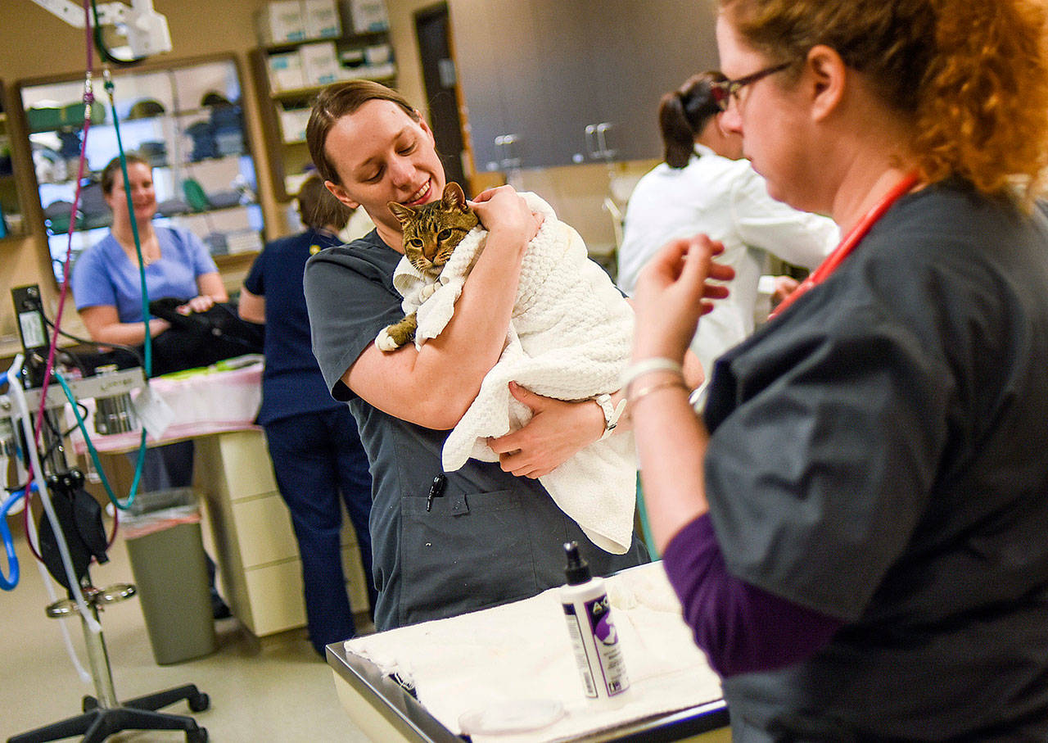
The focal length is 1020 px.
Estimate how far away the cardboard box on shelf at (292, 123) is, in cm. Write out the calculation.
Edge pixels: (294, 108), (294, 143)
Real span ≈ 22.9 cm
Span in pixels = 143 - 108 = 35 px
Distance from the camera = focal length * real span / span in pixels = 1020 * 22.9 / 35 = 667.4 cm
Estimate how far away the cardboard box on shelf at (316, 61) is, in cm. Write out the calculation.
Edge pixels: (316, 43), (324, 84)
Real span ≈ 27.2 cm
Span in pixels = sqrt((324 - 316)^2 + (84 - 43)^2) = 42 px
Distance from the camera = focal length * real span / span in pixels = 1020 * 27.2 / 42 = 660.6 cm
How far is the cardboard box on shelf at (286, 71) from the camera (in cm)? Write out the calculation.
Edge pixels: (283, 52), (288, 90)
Real span ≈ 25.0 cm
Span in pixels = sqrt((288 - 283)^2 + (90 - 52)^2) = 38 px
Distance from the camera = focal length * real span / span in pixels = 1020 * 25.0 / 38 = 671.1 cm
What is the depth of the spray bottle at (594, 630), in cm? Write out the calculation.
Edge pixels: (571, 542), (609, 697)
Real span ≈ 17.5 cm
Span in pixels = sqrt((609 - 571)^2 + (697 - 542)^2) = 160 px
Distance from the camera = focal length * real span / span in pixels = 1020 * 17.5 / 160 = 111.6 cm
